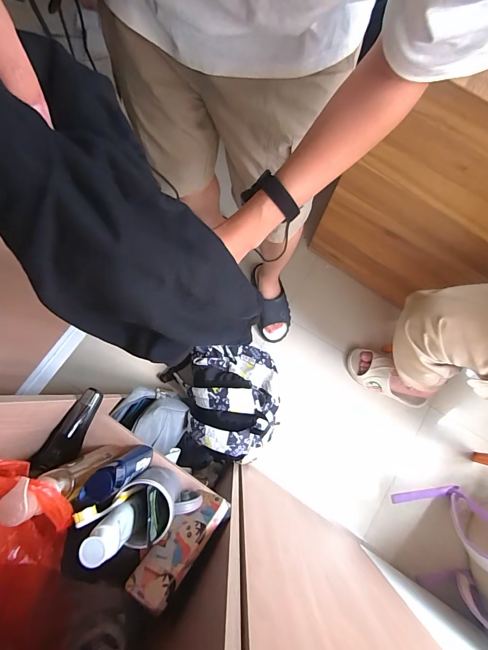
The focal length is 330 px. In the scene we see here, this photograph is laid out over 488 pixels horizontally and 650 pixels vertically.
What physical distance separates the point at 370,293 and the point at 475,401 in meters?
0.507

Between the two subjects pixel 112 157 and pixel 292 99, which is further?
pixel 292 99

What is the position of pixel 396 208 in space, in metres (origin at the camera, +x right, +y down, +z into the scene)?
(0.379, -0.292, 0.828)

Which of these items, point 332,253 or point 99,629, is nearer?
point 99,629

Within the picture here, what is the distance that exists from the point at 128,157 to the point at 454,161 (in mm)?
677

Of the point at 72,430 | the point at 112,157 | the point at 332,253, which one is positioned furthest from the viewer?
the point at 332,253

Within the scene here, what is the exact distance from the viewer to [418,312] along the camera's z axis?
2.327ft

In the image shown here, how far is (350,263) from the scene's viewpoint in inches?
45.50

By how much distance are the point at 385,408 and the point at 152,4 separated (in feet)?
4.009

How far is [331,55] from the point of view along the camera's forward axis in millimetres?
426

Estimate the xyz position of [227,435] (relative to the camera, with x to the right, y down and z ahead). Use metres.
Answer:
(-0.044, 0.297, 0.891)

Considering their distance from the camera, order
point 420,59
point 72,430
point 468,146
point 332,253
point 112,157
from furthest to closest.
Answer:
point 332,253 → point 468,146 → point 72,430 → point 420,59 → point 112,157

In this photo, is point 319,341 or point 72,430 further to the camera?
point 319,341

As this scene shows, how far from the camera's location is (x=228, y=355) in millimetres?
1098

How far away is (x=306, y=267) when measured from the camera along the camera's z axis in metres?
1.273

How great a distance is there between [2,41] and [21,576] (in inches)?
23.13

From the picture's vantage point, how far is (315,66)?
43.2 cm

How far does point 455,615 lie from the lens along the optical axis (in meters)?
0.918

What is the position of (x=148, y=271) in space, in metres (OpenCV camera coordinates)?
(-0.063, -0.036, 0.220)

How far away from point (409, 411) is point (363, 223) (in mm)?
676

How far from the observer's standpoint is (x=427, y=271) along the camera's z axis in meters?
0.930

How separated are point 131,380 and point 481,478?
126.9cm

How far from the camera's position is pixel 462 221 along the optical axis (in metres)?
0.740
